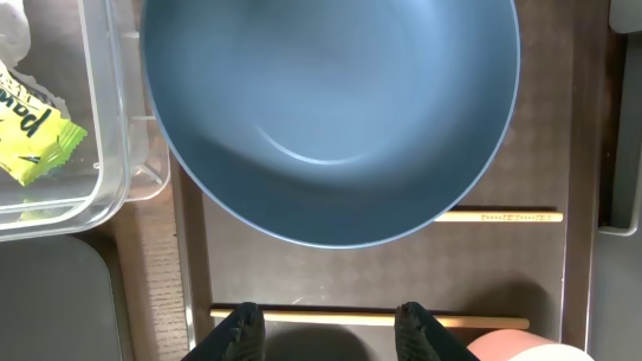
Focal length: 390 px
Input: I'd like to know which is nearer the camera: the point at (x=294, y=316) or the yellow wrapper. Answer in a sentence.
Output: Between the point at (x=294, y=316) and the yellow wrapper, the one more in the foreground is the yellow wrapper.
